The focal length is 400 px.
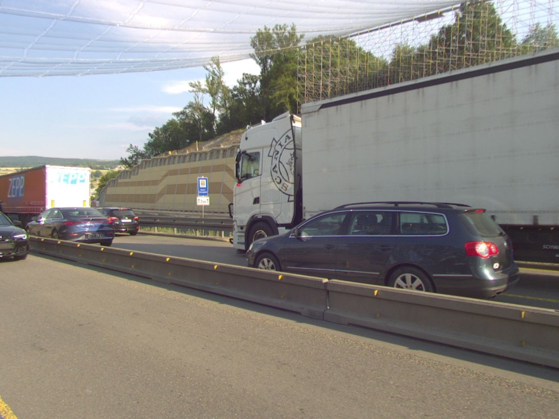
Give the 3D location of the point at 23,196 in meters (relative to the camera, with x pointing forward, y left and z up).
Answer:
(27.39, 17.51, 0.85)

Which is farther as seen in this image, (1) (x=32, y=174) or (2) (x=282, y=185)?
(1) (x=32, y=174)

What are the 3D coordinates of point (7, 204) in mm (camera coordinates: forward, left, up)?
(30253, 20483, 378)

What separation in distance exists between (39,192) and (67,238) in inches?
554

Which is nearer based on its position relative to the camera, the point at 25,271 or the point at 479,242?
the point at 479,242

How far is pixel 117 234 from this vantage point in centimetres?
1429

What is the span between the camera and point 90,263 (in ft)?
33.2

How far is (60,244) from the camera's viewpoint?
11655 mm

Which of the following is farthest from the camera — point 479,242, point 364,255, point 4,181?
point 4,181

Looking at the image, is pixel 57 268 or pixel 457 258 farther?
pixel 57 268

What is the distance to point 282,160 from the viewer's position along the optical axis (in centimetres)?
1048

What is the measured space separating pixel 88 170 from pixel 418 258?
25255mm

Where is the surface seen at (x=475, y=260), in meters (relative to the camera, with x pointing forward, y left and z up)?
(4.78, -2.40, -0.60)

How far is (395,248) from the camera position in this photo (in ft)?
17.8

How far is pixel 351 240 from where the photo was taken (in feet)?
19.4

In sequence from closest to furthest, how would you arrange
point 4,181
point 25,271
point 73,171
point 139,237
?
point 25,271 < point 139,237 < point 73,171 < point 4,181

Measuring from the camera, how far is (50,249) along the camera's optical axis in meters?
12.4

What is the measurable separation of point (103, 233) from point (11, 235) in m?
2.62

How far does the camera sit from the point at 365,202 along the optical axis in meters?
6.09

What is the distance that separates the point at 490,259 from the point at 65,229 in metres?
13.0

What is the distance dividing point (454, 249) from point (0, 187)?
36237 millimetres

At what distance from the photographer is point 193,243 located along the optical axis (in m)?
16.4

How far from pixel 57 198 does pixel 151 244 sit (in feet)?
39.4
